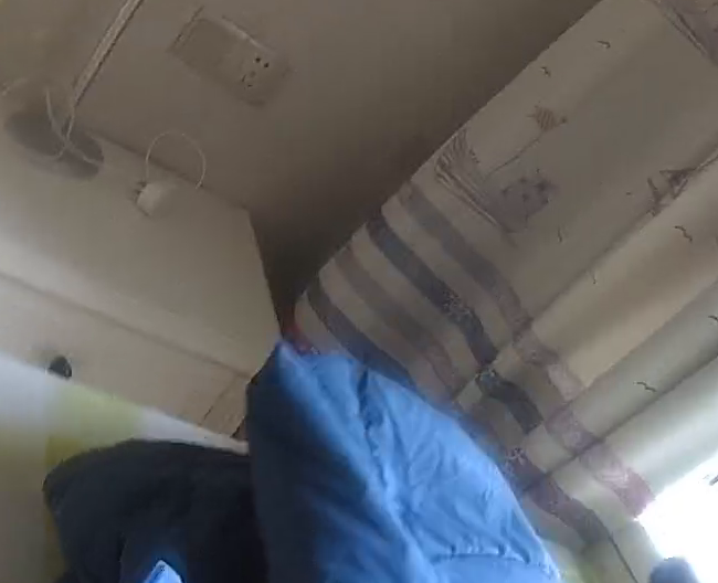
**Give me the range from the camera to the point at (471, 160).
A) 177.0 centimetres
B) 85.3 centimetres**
B) 85.3 centimetres

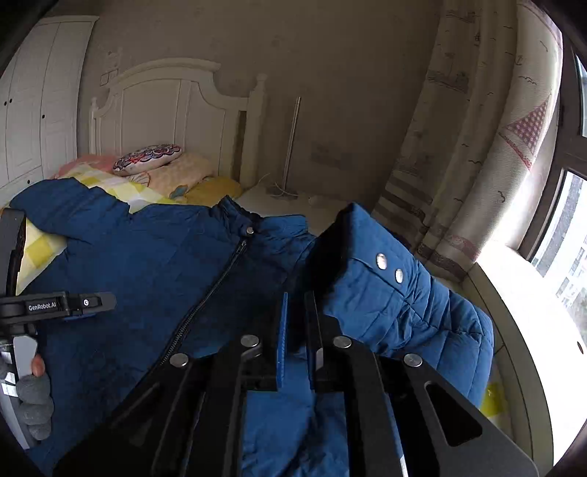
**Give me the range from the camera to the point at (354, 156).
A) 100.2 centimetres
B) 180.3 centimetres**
A) 100.2 centimetres

